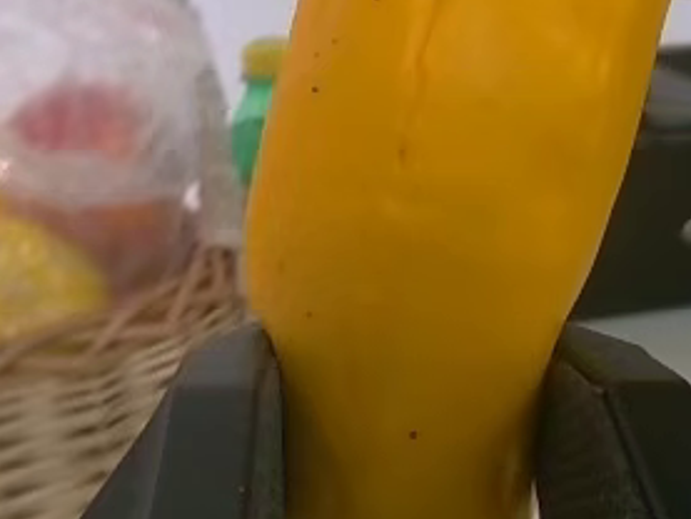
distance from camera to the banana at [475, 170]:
81 mm
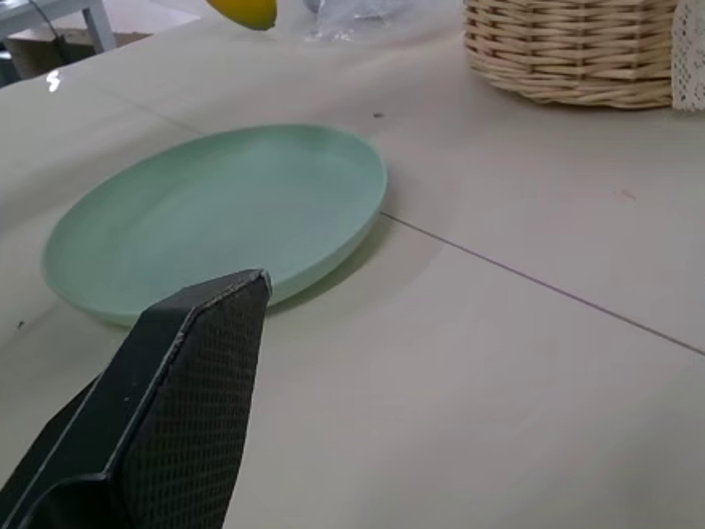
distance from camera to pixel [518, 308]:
278 mm
